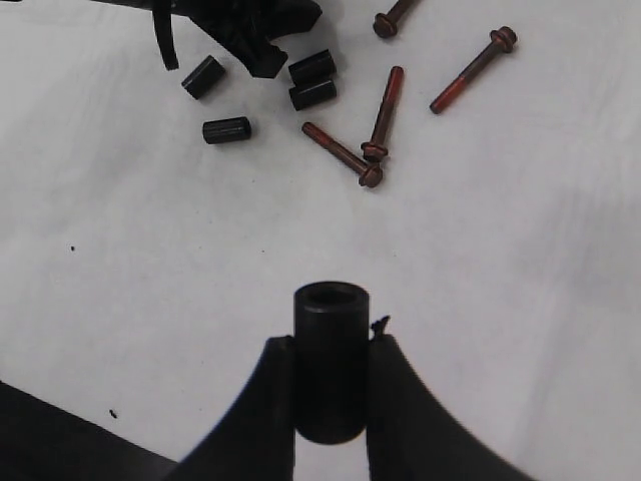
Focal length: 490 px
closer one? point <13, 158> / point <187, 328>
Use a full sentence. Of point <187, 328> and point <13, 158>, the one nearer the lens is point <187, 328>.
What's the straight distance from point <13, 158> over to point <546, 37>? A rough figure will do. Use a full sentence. The vector from point <13, 158> to point <546, 37> has a length of 45 centimetres.
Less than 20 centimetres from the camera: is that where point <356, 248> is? No
